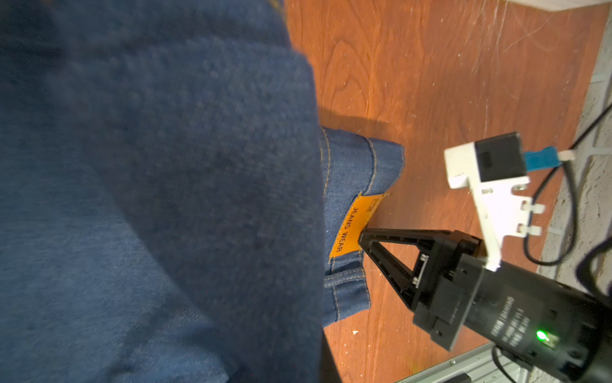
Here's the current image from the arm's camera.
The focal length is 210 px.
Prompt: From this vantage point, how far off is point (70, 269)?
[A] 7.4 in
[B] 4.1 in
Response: B

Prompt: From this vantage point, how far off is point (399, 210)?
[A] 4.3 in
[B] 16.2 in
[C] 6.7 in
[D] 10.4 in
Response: D

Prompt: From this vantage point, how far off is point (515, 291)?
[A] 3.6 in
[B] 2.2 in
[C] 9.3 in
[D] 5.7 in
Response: D

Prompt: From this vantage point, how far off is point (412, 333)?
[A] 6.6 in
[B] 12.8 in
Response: B

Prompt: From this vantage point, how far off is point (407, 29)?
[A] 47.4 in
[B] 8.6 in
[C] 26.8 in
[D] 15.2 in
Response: B

